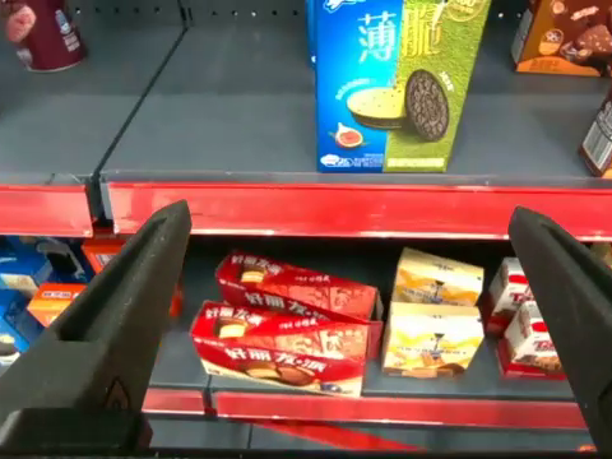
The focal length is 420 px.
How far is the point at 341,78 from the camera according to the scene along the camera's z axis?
253mm

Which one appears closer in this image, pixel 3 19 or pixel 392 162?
pixel 392 162

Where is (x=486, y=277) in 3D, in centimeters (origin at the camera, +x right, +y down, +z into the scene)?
(28.8, 7.6, 65.5)

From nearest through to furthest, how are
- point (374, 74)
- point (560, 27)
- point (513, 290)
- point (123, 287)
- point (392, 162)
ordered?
point (123, 287), point (374, 74), point (392, 162), point (560, 27), point (513, 290)

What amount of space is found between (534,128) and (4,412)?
385 mm

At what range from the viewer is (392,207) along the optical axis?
12.00 inches

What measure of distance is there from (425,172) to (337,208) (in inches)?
2.78

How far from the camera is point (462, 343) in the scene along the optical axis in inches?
21.01

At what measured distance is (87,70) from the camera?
1.442 ft

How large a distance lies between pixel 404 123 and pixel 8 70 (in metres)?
0.422

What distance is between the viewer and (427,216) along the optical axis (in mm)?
308

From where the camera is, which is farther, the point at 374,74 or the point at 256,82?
the point at 256,82

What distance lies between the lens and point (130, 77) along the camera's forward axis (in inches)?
16.80

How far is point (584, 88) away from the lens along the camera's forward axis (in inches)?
15.14

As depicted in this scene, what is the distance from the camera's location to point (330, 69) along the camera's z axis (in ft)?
0.817

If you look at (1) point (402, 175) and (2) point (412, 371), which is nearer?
(1) point (402, 175)

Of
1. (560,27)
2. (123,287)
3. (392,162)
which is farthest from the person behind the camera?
(560,27)

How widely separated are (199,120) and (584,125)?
0.331 meters

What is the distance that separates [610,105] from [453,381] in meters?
0.451

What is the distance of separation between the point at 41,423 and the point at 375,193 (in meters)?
0.261

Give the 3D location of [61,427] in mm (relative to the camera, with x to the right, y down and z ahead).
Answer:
(-35, 29, 62)

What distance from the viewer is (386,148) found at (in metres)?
0.288

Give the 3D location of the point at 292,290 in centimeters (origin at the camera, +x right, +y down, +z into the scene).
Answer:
(-1.9, 8.6, 59.7)
